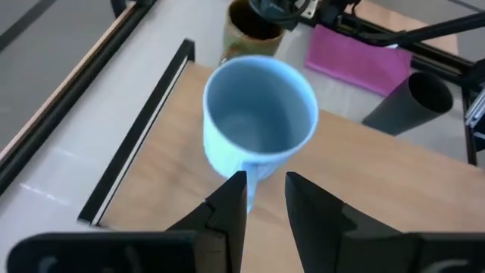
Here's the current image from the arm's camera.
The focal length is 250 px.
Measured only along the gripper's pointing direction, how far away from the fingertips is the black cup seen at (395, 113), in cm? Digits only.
29.7

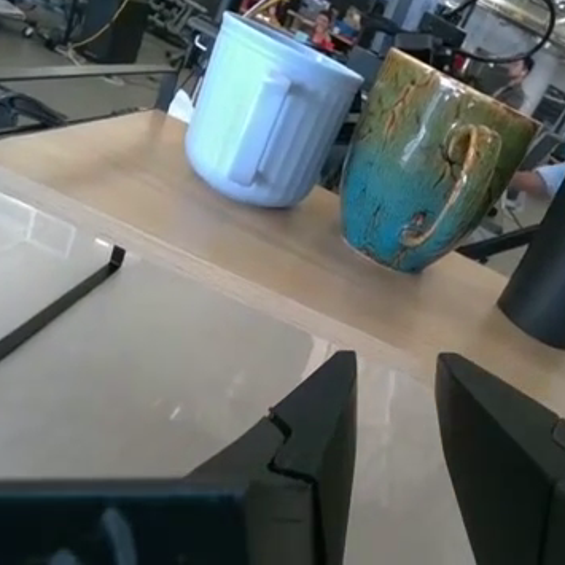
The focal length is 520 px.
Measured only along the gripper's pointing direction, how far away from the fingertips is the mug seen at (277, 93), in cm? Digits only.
18.2

